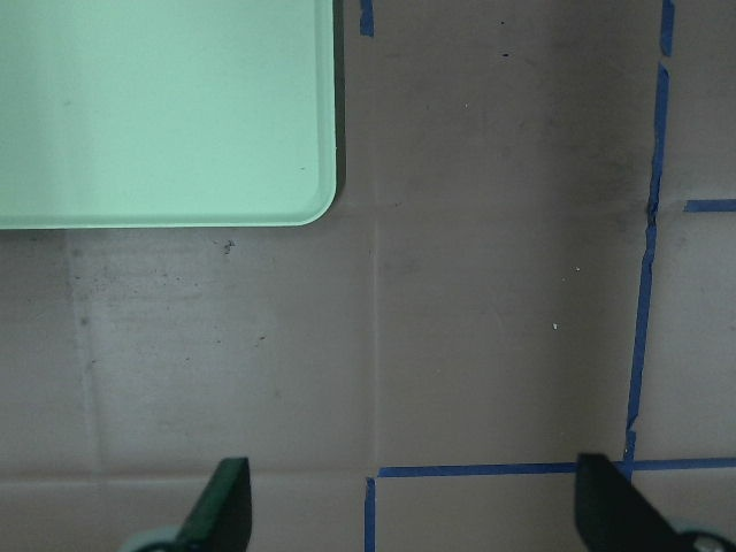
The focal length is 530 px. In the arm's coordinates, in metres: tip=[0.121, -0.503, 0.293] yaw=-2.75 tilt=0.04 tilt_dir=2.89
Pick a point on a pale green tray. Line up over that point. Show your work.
Pale green tray: at (152, 112)
Going straight down, the gripper lands at: (376, 302)
Offset right in the image ≈ -0.170 m
Offset up in the image ≈ 0.157 m
Image right, in the arm's axes = (cos(yaw), sin(yaw)) = (cos(-2.75), sin(-2.75)) = (-0.924, -0.382)
Image up, in the arm's axes = (-sin(yaw), cos(yaw)) = (0.382, -0.924)
Move = offset right × image right + offset up × image up = -0.170 × (-0.924, -0.382) + 0.157 × (0.382, -0.924) = (0.217, -0.080) m
Target = tip + move = (0.121, -0.503) + (0.217, -0.080) = (0.338, -0.583) m
Length of the move = √(0.217² + (-0.080)²) = 0.231 m
Already lined up (within 0.02 m)? 0.231 ≥ 0.02, so no
